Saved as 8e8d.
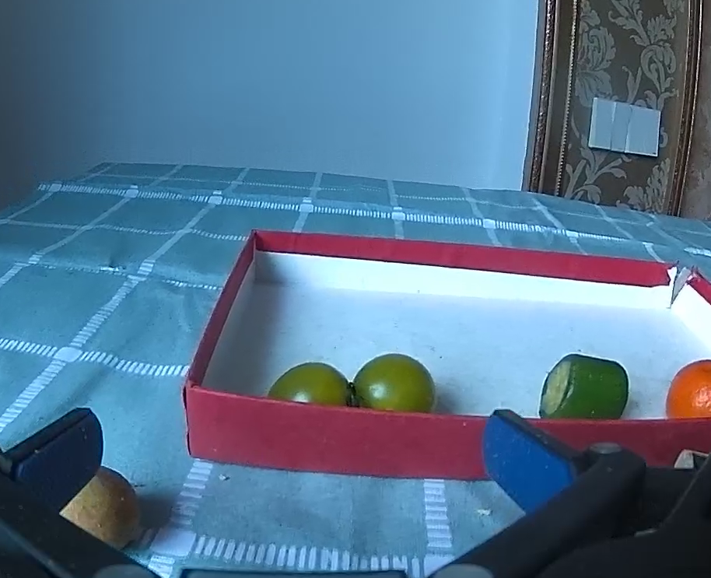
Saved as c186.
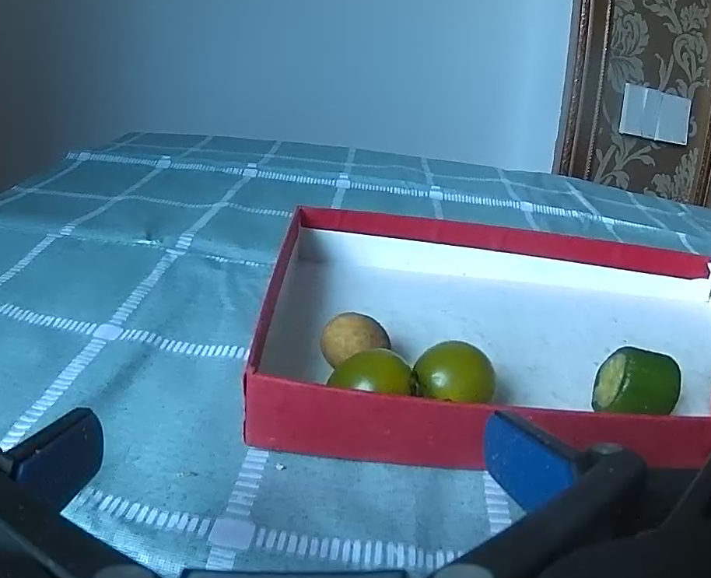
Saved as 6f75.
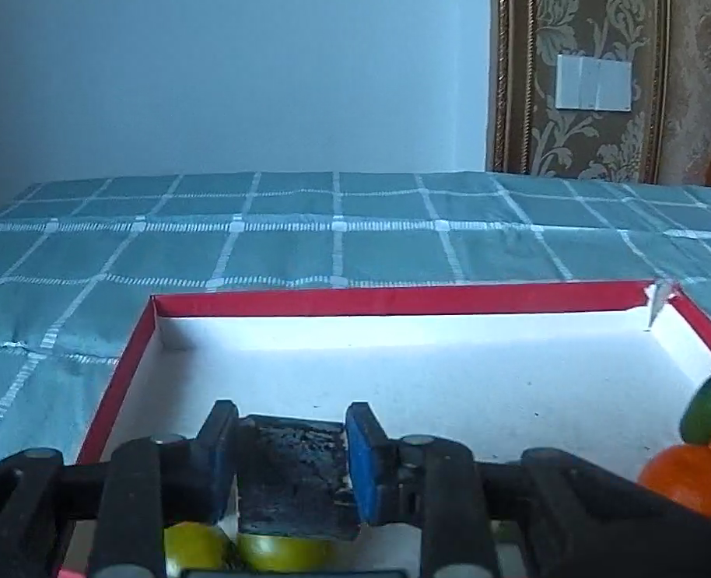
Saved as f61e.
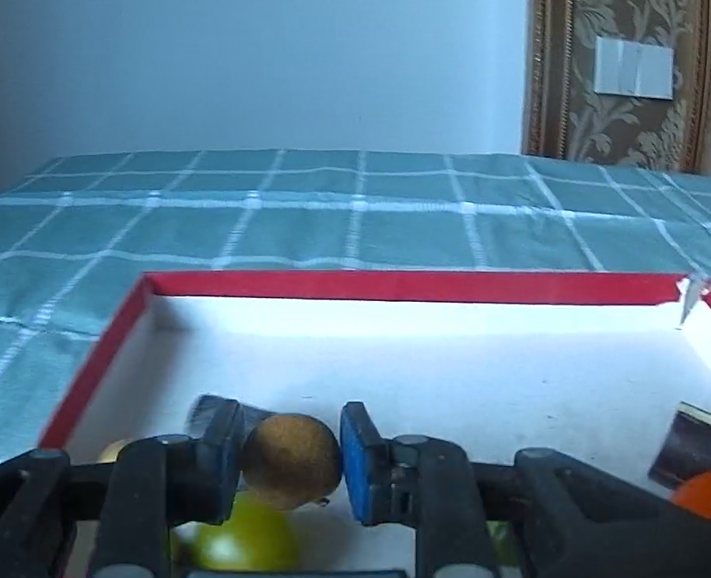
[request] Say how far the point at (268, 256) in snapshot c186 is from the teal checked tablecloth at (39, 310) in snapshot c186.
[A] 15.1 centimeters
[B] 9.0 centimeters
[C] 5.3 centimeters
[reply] [A]
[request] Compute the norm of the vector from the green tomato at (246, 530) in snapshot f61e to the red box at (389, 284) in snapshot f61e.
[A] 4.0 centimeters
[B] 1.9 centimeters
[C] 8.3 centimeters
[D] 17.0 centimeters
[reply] [D]
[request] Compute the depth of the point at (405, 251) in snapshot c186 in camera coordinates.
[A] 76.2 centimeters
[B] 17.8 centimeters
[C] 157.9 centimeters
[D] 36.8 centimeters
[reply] [D]
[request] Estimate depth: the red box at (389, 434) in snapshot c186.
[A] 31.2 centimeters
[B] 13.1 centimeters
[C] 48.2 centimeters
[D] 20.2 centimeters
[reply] [D]
